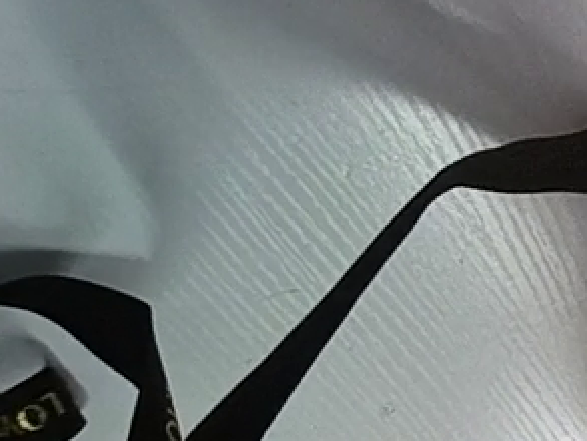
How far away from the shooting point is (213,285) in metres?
0.216

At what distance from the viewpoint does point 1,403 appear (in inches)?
9.47

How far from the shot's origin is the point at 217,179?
195 millimetres

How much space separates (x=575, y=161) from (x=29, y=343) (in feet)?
0.635

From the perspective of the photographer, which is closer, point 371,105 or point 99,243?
point 371,105

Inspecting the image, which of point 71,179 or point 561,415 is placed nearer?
point 71,179

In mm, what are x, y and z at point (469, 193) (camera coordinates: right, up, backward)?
(50, 7, -192)

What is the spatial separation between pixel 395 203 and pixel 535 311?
0.203 ft

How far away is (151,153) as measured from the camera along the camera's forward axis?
0.192m

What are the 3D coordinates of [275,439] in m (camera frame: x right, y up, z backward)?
(-0.005, -0.083, -0.253)

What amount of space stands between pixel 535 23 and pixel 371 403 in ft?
0.458

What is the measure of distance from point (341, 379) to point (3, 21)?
0.158m

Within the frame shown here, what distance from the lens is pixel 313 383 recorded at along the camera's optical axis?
235 mm

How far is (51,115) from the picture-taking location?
18.8 cm

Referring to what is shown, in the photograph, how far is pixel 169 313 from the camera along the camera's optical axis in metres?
0.223

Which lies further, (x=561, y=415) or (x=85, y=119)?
(x=561, y=415)

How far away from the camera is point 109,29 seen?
0.173 metres

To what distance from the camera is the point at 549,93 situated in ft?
0.571

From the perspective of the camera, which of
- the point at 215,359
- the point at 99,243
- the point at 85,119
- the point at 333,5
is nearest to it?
the point at 333,5

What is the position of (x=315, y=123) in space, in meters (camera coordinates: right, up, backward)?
(0.006, 0.026, -0.184)

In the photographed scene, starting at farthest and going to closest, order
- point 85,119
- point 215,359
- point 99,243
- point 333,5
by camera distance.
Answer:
point 215,359 → point 99,243 → point 85,119 → point 333,5

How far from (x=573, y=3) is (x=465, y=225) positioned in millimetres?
70

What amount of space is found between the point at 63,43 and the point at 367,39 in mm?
82
